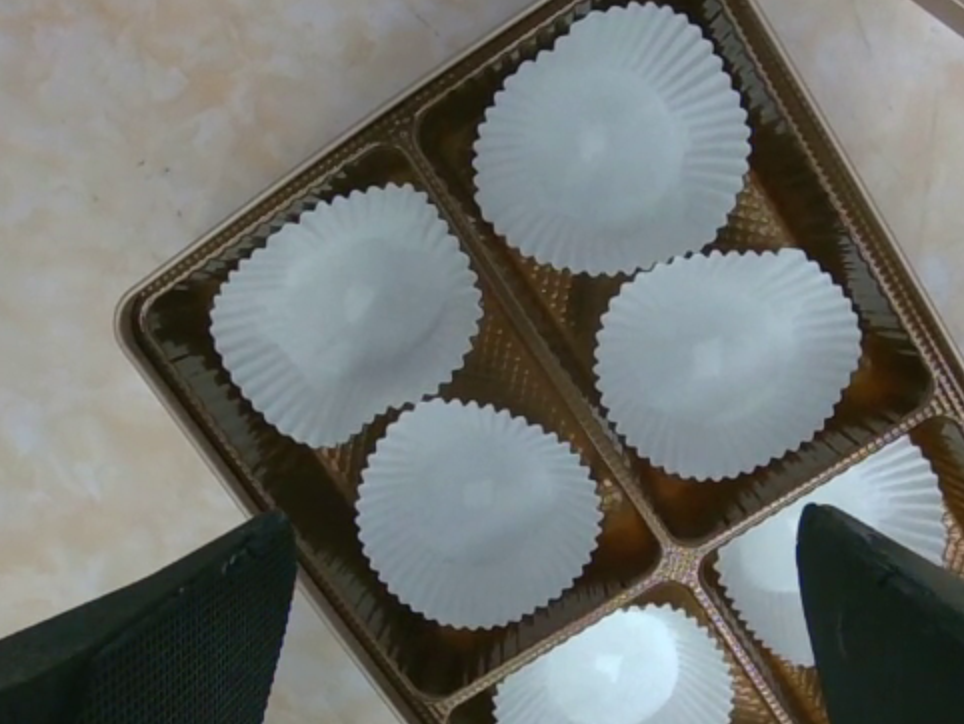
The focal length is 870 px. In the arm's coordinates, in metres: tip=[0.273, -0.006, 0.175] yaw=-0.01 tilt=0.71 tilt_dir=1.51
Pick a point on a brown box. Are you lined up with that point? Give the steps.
Brown box: at (533, 347)
Spot straight below the gripper: (528, 411)
Error right in the image ≈ 0.001 m
Error up in the image ≈ 0.022 m
Image right, in the arm's axes = (cos(yaw), sin(yaw)) = (cos(-0.01), sin(-0.01)) = (1.000, -0.010)
Image up, in the arm's axes = (-sin(yaw), cos(yaw)) = (0.010, 1.000)
Move = error right · image right + error up · image up = 0.001 · (1.000, -0.010) + 0.022 · (0.010, 1.000) = (0.001, 0.022) m
Target = tip + move = (0.273, -0.006) + (0.001, 0.022) = (0.274, 0.016) m
Distance to move = √(0.001² + 0.022²) = 0.022 m
Lined up (within 0.02 m)? 0.022 ≥ 0.02, so no
